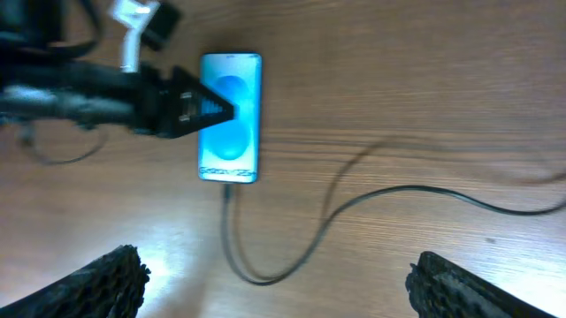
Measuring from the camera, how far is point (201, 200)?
1.296ft

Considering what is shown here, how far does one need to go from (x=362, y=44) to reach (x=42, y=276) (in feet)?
2.195

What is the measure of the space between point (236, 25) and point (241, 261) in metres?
0.304

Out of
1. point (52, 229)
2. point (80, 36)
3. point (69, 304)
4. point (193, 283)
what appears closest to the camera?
point (69, 304)

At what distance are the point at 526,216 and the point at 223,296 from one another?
360 millimetres

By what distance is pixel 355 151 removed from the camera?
319 mm

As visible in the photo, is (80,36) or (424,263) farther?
(80,36)

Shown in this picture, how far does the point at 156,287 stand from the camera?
433 mm

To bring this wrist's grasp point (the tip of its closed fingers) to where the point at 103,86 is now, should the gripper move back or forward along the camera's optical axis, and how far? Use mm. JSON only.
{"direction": "forward", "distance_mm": 155}

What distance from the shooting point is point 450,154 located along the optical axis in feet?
0.940

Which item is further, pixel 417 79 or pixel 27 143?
pixel 27 143

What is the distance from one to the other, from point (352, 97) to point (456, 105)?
0.336ft

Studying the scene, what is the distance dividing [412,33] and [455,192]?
0.550 feet

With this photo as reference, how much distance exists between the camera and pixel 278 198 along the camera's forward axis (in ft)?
1.164

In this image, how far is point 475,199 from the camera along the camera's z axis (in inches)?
11.07

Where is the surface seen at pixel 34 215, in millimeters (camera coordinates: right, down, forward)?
(-458, 108, 528)

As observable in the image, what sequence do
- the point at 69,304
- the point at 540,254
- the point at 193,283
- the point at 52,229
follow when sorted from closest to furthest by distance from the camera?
the point at 69,304
the point at 540,254
the point at 193,283
the point at 52,229

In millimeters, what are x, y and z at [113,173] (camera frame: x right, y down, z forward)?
(-263, 25, 451)

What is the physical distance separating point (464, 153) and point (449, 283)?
9.89 inches

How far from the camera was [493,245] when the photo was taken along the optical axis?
278 millimetres

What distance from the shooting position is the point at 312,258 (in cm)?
34.4

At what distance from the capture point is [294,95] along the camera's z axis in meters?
0.340

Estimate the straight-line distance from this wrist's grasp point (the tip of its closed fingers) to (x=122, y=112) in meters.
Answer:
0.234

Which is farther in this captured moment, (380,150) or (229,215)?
(229,215)

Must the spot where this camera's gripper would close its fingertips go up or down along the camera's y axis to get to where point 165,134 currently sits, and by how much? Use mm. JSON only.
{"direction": "up", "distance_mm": 56}

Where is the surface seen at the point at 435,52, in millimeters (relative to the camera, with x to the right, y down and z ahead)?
(156, -106, 286)

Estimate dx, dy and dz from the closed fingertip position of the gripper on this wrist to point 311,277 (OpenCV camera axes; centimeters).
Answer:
(3.8, 11.0, 25.1)
